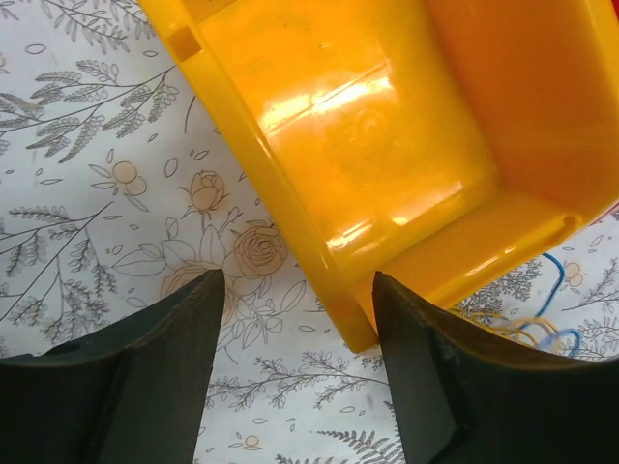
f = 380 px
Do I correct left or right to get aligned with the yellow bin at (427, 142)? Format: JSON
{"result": "right"}
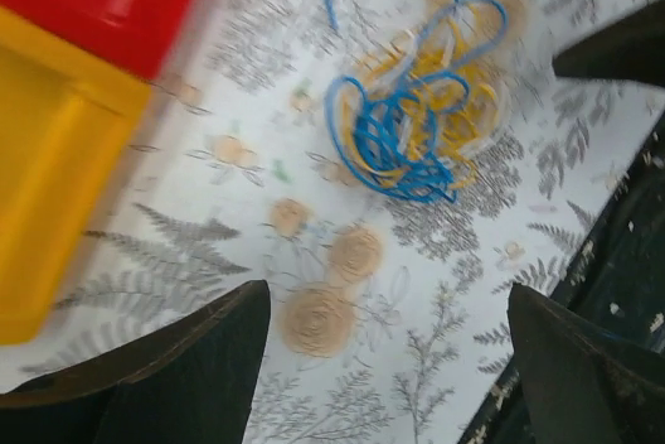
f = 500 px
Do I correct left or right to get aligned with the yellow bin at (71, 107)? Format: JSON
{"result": "left"}
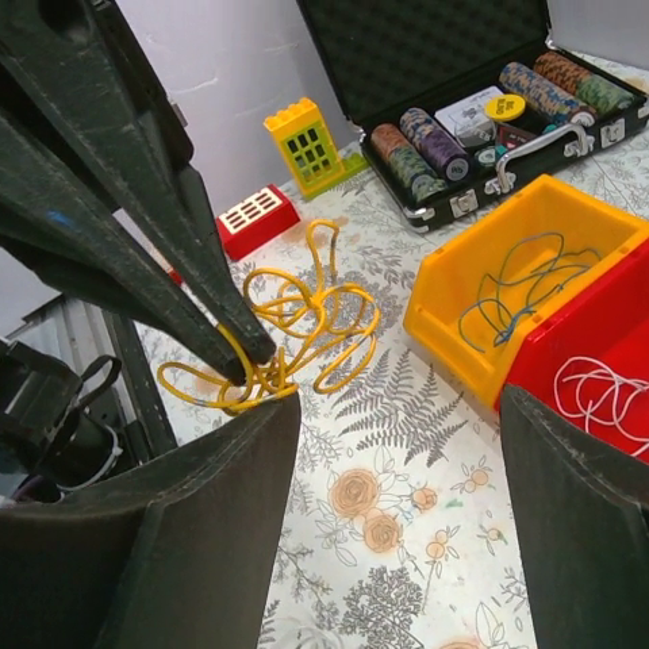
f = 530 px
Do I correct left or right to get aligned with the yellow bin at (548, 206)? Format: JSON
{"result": "right"}
